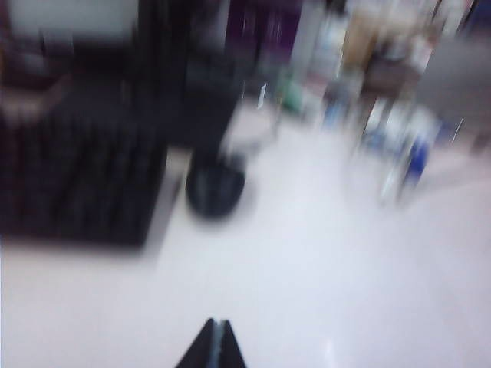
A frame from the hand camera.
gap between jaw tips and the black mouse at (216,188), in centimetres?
25.4
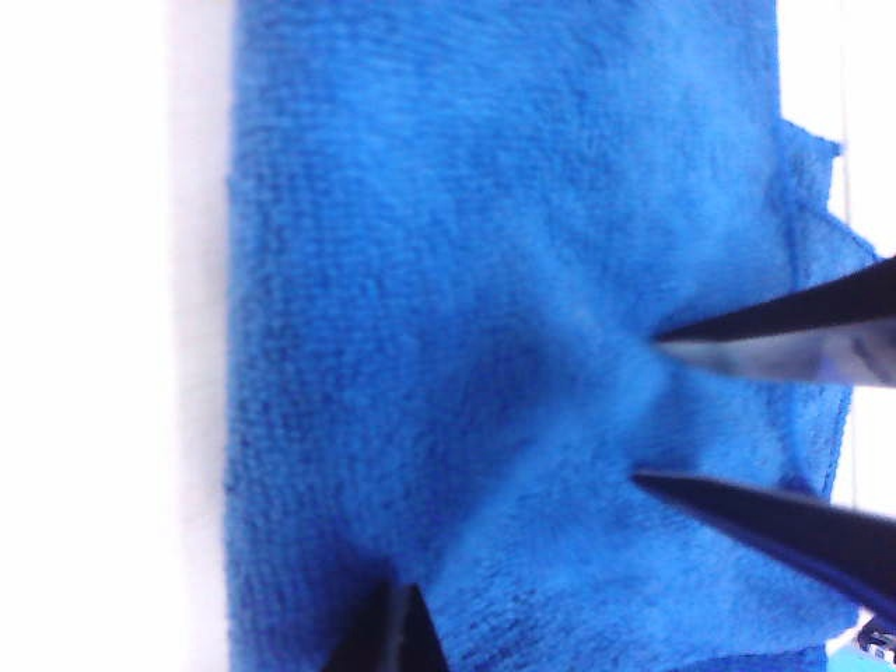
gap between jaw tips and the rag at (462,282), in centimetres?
4.9
